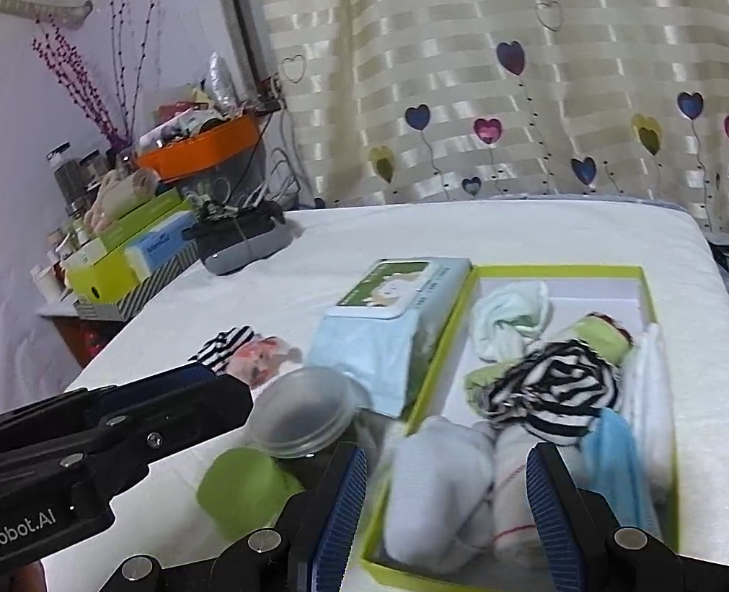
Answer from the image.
The nearer to the camera, of the point at (115, 338) and the orange tray located at (204, 149), is the point at (115, 338).
Between the green cup located at (240, 487) and the point at (591, 319), the lens is nearest to the green cup located at (240, 487).
The point at (393, 16) is at a depth of 0.653 meters.
From the camera's viewpoint, the closer of the point at (353, 408) and the point at (611, 11) is the point at (353, 408).
